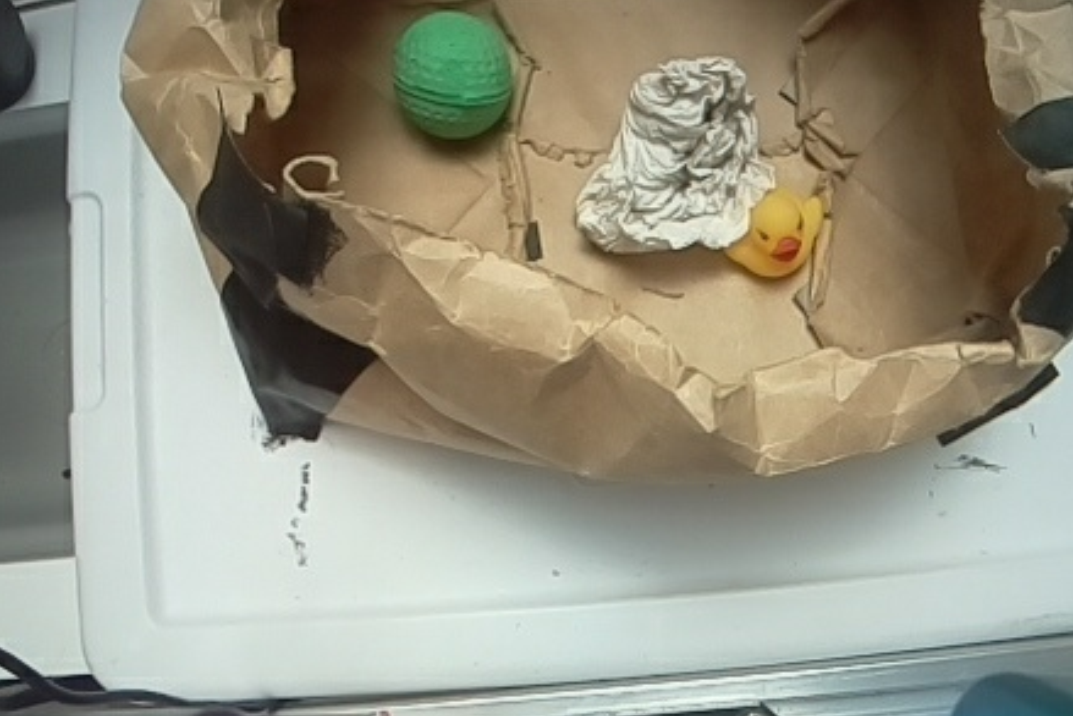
### Width of the green ball @ x=453, y=74 please. Use m. Digits only.
0.039

### dist the white paper @ x=673, y=155 to the brown paper bowl @ x=636, y=377 in m? Digits only.
0.137

### How far away does the white paper @ x=673, y=155 sit from the point where this was shot in m? Digits only.
0.270

### Estimate the distance from the camera to the green ball @ x=453, y=74. Use m. Digits only.
0.259

### Find which of the yellow rubber duck @ x=780, y=235 and the brown paper bowl @ x=636, y=377 lies farther from the camera.
yellow rubber duck

